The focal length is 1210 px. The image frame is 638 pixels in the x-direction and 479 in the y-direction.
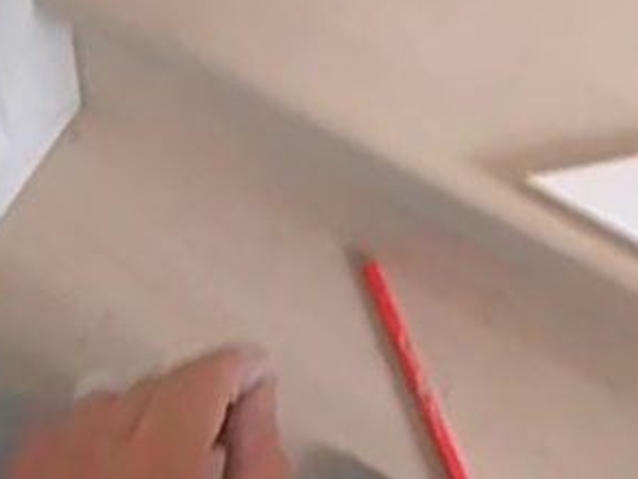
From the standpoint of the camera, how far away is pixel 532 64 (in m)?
0.520

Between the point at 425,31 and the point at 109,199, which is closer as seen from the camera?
the point at 425,31

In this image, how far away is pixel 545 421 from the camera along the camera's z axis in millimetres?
649

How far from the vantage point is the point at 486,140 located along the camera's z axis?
0.520 metres

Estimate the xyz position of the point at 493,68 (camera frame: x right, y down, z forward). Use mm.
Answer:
(73, -73, 519)

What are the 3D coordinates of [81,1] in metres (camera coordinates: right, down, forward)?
(-0.106, -0.107, 0.530)

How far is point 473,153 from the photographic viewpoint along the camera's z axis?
1.699 ft

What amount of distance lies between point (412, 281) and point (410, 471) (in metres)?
0.100

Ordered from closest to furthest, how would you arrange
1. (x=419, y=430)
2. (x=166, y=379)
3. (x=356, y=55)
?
(x=166, y=379)
(x=356, y=55)
(x=419, y=430)

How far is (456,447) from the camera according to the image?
63.7 cm

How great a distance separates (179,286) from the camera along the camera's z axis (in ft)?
2.158

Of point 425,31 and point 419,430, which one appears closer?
point 425,31

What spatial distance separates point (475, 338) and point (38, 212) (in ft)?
0.816

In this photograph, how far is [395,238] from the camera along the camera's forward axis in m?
0.670

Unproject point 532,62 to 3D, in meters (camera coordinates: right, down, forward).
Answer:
(0.090, -0.075, 0.520)

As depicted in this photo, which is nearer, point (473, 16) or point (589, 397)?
point (473, 16)

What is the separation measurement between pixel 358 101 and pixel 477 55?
0.178 ft

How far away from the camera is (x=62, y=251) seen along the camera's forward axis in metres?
0.662

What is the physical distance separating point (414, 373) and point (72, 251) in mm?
196

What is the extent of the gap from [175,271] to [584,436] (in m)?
0.229

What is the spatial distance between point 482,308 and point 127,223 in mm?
197

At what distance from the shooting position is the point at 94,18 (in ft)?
1.756

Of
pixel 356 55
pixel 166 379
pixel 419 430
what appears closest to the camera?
pixel 166 379
